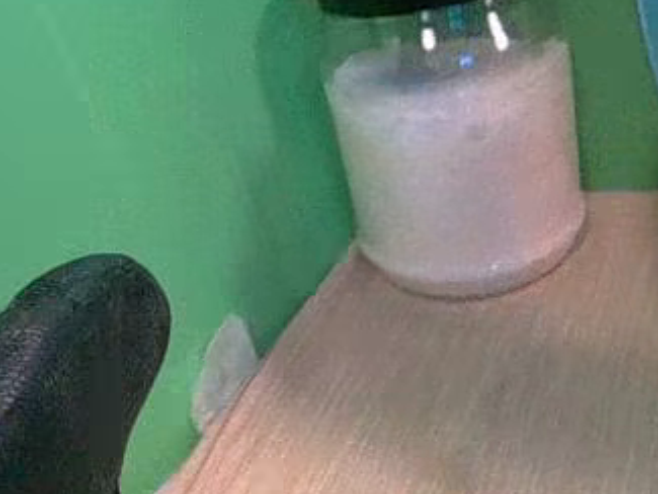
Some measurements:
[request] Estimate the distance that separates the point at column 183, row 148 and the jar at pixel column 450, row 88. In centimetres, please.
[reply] 10.9
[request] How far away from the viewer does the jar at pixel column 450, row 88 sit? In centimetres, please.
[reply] 33.1
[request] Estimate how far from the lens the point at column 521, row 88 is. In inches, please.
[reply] 13.3
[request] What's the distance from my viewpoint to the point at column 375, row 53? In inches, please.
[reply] 13.1
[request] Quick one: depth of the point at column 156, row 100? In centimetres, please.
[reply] 31.8
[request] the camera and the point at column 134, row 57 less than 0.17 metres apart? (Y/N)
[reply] N
